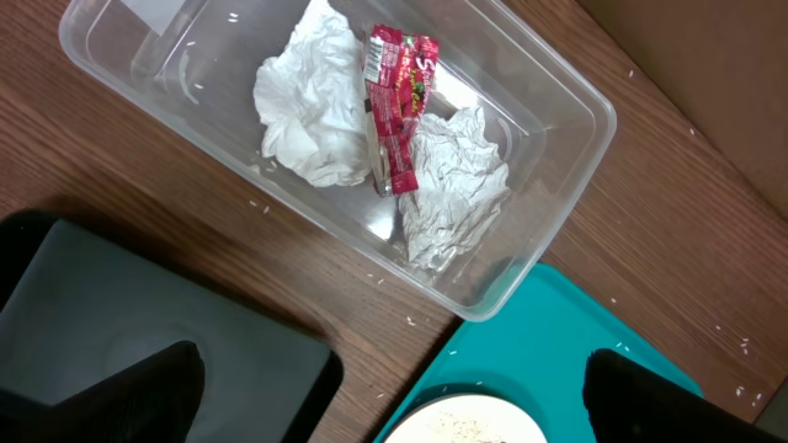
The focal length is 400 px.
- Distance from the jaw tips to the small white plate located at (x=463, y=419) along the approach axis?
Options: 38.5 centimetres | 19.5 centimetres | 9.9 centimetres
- 19.5 centimetres
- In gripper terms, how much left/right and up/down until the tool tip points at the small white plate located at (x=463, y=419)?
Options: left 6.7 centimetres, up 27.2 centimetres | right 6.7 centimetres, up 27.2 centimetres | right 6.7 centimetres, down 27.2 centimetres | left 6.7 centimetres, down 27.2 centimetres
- right 6.7 centimetres, down 27.2 centimetres
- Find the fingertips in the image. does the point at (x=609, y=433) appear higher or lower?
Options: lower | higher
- lower
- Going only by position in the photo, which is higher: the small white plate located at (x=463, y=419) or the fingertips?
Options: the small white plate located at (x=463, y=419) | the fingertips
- the fingertips
